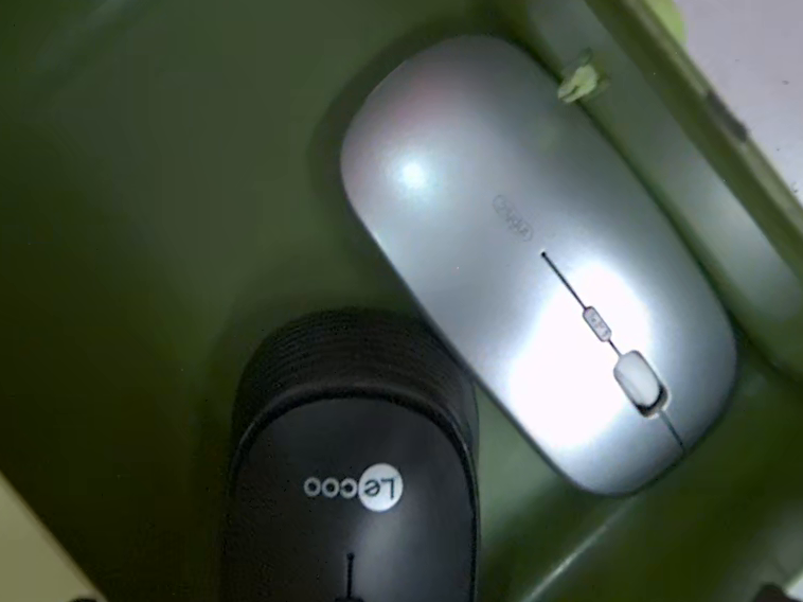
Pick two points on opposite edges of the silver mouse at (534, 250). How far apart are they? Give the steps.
Real size ≈ 10.9 cm
Edge pixels: (392, 72), (690, 447)
Size in the image = √((690 - 392)² + (447 - 72)²) = 479 px
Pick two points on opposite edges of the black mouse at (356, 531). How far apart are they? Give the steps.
Real size ≈ 5.6 cm
Edge pixels: (225, 525), (477, 538)
Size in the image = √((477 - 225)² + (538 - 525)²) = 252 px
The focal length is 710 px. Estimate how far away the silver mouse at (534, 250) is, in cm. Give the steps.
Depth = focal length · real size / size in the image = 710 · 10.9 / 479 = 16.2 cm
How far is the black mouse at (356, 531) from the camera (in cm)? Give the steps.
Depth = focal length · real size / size in the image = 710 · 5.6 / 252 = 15.8 cm
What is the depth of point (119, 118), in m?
0.179
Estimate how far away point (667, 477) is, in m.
0.177
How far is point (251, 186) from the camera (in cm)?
18.1
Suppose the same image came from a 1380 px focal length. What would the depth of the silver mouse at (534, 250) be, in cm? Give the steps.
Depth = focal length · real size / size in the image = 1380 · 10.9 / 479 = 31.4 cm
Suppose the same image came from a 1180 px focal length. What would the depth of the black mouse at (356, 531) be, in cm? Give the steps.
Depth = focal length · real size / size in the image = 1180 · 5.6 / 252 = 26.2 cm
